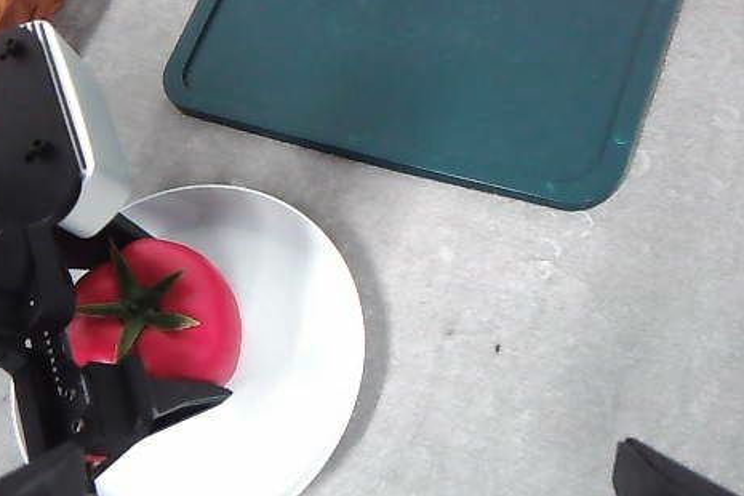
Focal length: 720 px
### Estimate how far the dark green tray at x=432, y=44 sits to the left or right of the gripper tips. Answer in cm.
I'd say 4.8 centimeters to the right.

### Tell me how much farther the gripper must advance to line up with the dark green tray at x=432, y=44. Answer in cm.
I'd say 33.0 centimeters.

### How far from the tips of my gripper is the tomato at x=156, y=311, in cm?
It measures 18.4 centimeters.

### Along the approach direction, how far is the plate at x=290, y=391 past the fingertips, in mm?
Looks like 212 millimeters.

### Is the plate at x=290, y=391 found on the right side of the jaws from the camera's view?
no

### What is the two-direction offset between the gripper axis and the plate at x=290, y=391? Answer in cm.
In gripper coordinates, pointing the fingers straight at the plate at x=290, y=391 calls for a shift of 3.0 centimeters to the left and 10.4 centimeters down.

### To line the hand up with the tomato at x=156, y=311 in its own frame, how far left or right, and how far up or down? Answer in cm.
The gripper should go 7.8 centimeters to the left and 4.0 centimeters down.

